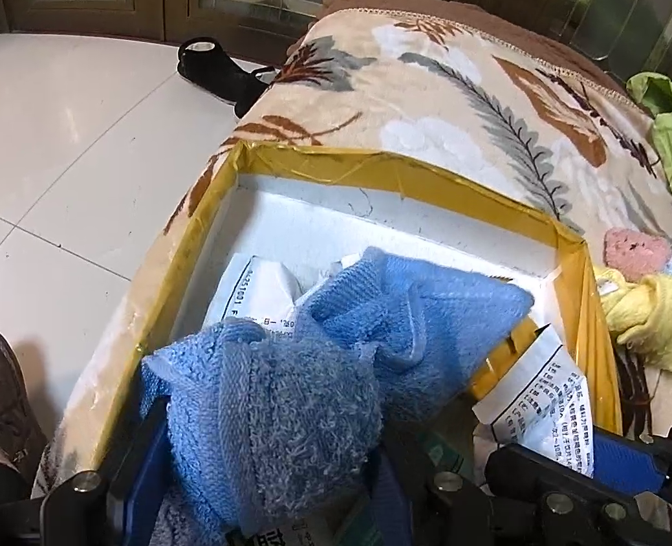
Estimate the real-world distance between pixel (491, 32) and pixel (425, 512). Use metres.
Roughly 0.567 metres in a straight line.
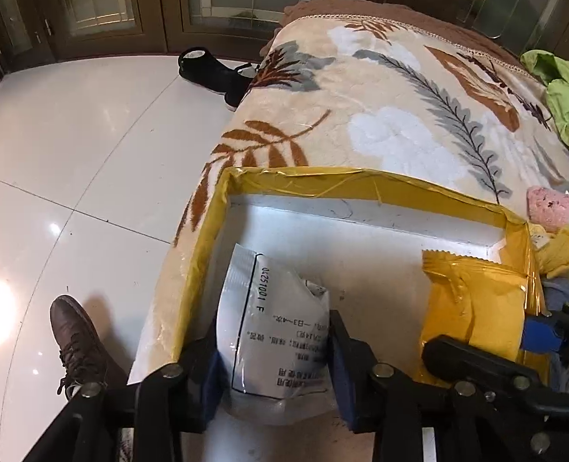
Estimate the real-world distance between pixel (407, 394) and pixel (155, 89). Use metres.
Roughly 1.081 metres in a straight line.
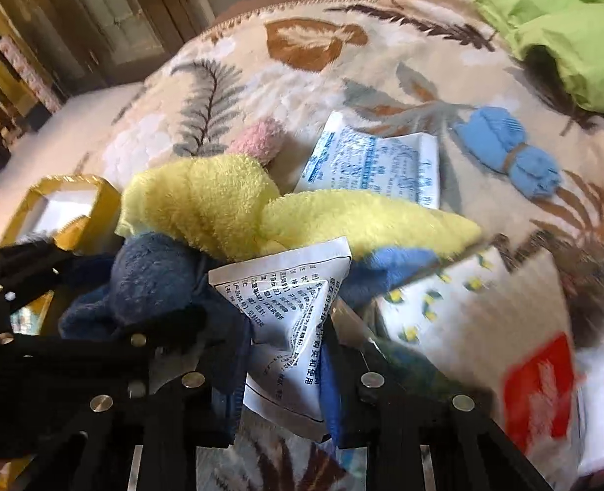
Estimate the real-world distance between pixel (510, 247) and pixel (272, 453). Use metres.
Roughly 0.166 metres in a straight line.
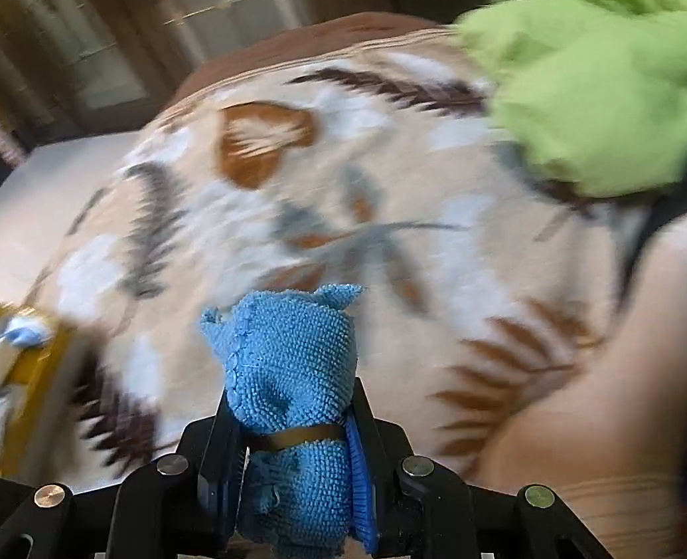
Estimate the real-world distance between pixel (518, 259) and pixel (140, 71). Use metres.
Roughly 1.508 metres in a straight line.
